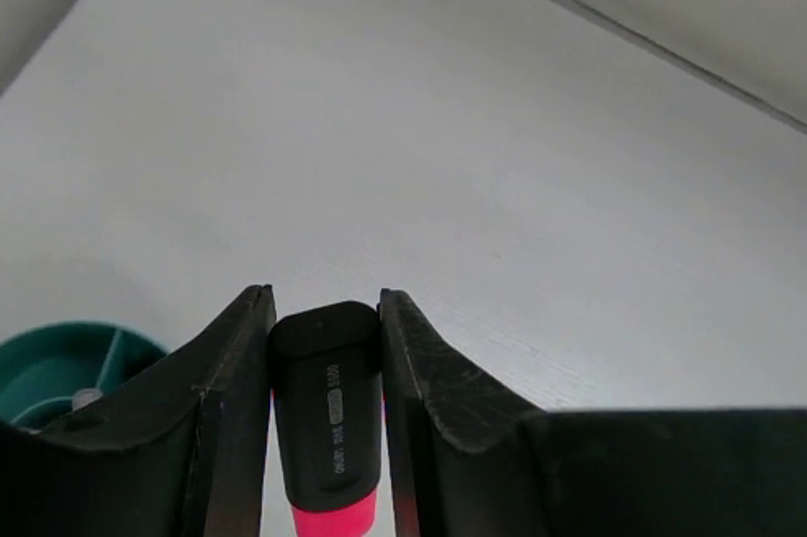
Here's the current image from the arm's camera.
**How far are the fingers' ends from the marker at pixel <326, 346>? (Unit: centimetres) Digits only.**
1.8

